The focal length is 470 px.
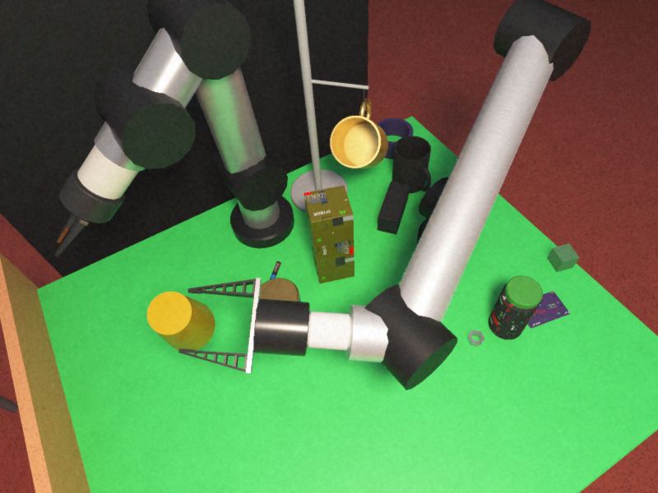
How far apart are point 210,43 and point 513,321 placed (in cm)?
64.3

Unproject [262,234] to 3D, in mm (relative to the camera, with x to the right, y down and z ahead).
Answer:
(-139, -25, 999)

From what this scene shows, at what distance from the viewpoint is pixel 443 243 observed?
59.4 centimetres

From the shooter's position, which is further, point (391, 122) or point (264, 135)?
point (264, 135)

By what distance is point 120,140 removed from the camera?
63.3 centimetres

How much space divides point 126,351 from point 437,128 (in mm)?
1658

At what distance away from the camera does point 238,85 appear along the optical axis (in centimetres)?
73.4

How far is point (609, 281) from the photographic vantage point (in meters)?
1.62

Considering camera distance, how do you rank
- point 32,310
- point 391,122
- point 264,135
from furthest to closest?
point 264,135, point 391,122, point 32,310

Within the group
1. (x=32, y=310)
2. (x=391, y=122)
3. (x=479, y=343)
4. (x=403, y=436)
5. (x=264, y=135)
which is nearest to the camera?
(x=403, y=436)

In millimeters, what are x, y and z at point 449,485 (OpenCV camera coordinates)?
(188, 372, 739)

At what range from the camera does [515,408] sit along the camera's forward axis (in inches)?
31.49

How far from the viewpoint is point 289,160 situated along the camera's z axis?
4.748ft

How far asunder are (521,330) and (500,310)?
6.5cm

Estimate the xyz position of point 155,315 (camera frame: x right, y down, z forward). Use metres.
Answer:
(-0.191, 0.077, 0.524)

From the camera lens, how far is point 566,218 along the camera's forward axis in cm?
178.8

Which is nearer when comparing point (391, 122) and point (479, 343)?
point (479, 343)

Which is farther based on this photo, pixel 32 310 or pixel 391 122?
pixel 391 122

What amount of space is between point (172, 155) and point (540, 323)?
0.71 meters

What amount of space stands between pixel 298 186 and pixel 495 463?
681mm

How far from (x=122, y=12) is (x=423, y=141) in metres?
0.66

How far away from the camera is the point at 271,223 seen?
1010 mm

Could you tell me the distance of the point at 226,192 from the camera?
1.40m
